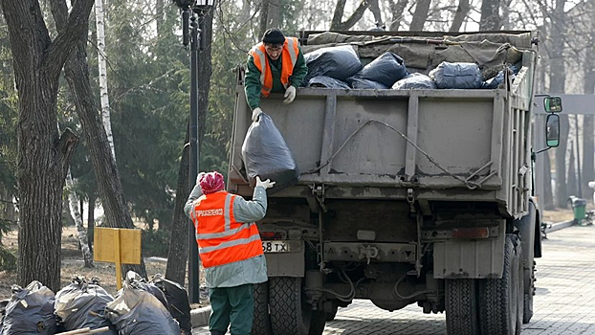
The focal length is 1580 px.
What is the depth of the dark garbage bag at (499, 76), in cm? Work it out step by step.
Edges: (482, 88), (520, 67)
Physical size ≈ 36.5 cm
Apparent size = √((520 − 482)² + (88 − 67)²) = 43 px
Depth = focal length × physical size / apparent size = 1580 × 36.5 / 43 = 1341.2 cm
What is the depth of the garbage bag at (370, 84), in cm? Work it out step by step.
Edges: (349, 83), (387, 87)
Physical size ≈ 32.7 cm
Apparent size = √((387 − 349)² + (87 − 83)²) = 38 px
Depth = focal length × physical size / apparent size = 1580 × 32.7 / 38 = 1359.6 cm
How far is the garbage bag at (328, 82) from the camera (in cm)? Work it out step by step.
Edges: (307, 83), (350, 87)
Physical size ≈ 35.3 cm
Apparent size = √((350 − 307)² + (87 − 83)²) = 43 px
Depth = focal length × physical size / apparent size = 1580 × 35.3 / 43 = 1297.1 cm
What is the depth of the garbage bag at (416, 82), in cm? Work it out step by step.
Edges: (391, 87), (436, 86)
Physical size ≈ 37.1 cm
Apparent size = √((436 − 391)² + (87 − 86)²) = 45 px
Depth = focal length × physical size / apparent size = 1580 × 37.1 / 45 = 1302.6 cm
